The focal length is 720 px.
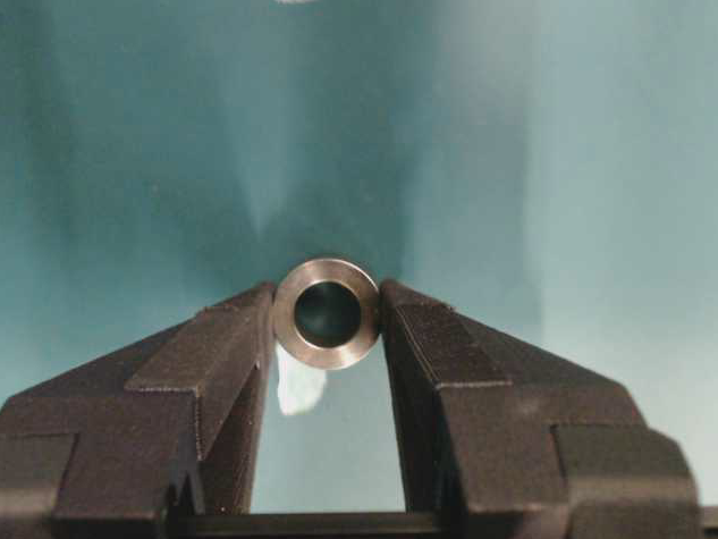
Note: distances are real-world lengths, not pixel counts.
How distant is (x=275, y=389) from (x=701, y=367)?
0.346 ft

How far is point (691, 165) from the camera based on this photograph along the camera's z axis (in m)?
0.173

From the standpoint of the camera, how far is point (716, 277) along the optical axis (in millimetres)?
177

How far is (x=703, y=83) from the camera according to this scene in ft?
0.558

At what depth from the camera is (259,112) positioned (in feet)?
0.546

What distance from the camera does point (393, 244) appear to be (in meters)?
0.172

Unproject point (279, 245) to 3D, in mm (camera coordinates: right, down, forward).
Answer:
(-19, -6, 171)

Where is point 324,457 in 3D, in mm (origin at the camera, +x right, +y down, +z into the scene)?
(-8, 47, 179)

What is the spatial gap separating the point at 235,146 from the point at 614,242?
3.66 inches

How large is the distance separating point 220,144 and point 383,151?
3.8cm

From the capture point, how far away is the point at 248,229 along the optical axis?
0.170 metres

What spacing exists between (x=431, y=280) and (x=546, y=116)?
4.7 centimetres

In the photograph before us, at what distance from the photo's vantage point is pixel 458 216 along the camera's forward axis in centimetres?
17.2

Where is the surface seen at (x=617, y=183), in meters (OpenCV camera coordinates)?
(0.061, -0.020, 0.172)

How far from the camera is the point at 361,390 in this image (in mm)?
177

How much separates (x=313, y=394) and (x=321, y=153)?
5.8cm

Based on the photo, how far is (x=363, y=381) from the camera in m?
0.176

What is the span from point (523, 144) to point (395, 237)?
0.037m
